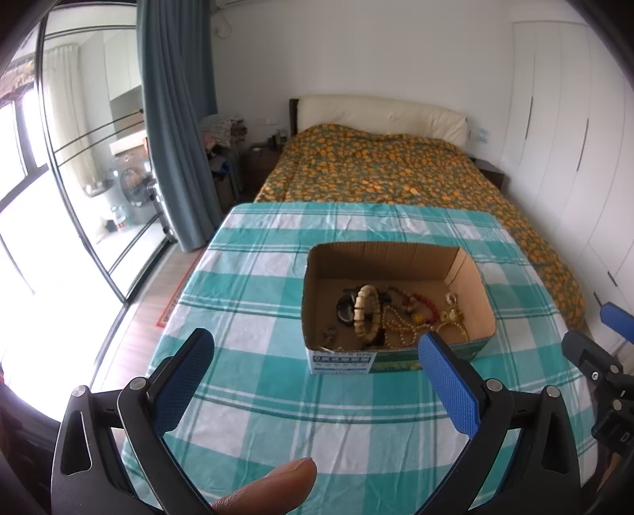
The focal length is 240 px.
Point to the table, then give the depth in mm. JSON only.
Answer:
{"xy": [254, 285], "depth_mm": 481}

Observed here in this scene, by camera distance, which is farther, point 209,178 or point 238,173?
point 238,173

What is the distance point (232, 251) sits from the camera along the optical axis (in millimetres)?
567

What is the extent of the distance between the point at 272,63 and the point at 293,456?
2621 millimetres

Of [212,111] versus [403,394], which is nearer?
[403,394]

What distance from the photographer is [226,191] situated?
2128mm

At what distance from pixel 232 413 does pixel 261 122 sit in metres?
2.504

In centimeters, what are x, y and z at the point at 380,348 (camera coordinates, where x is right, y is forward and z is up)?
(10.5, 36.5, -13.6)

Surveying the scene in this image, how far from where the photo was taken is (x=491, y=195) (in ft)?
4.569

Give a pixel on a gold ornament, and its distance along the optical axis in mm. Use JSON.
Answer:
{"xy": [452, 313], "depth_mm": 379}

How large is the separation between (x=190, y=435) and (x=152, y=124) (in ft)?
5.506

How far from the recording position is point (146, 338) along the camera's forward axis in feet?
3.887

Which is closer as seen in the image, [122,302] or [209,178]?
[122,302]

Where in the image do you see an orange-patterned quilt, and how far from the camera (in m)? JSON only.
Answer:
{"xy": [377, 166], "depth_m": 1.697}

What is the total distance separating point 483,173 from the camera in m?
1.903

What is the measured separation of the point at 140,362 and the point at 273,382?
1256 millimetres

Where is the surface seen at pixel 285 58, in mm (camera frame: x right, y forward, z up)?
(-268, 1687, 1907)

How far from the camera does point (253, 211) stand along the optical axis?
70.6 centimetres

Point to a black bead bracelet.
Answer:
(345, 309)

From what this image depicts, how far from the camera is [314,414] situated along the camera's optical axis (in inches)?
11.60

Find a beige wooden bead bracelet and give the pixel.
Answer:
[367, 313]

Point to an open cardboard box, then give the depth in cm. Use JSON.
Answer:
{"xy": [396, 254], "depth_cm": 43.0}

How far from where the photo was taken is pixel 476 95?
1.650 meters
